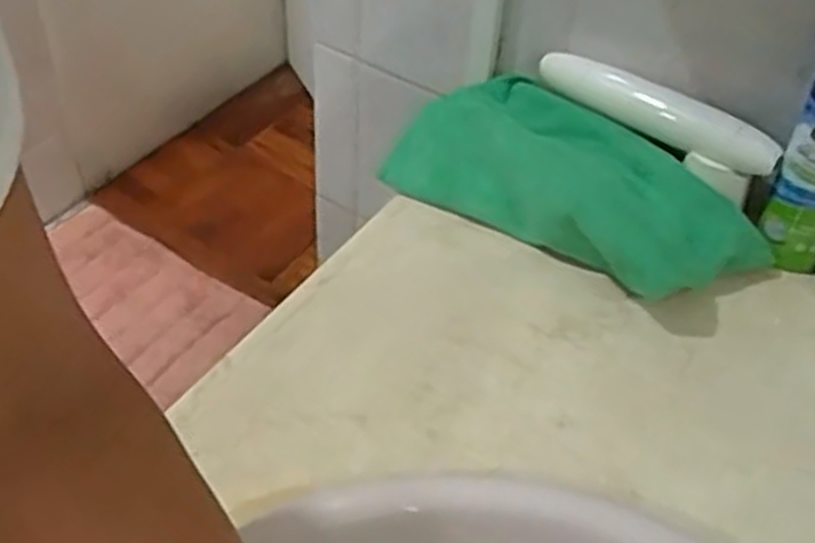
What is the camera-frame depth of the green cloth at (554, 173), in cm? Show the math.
Edges: (415, 115), (767, 266)
True span parallel to the image plane ≈ 27.1 cm
Span in the image = sqrt((767 - 415)^2 + (266 - 115)^2) = 383 px
Focal length ≈ 890 px
Distance from the camera = focal length * true span / span in the image = 890 * 27.1 / 383 = 63.0 cm
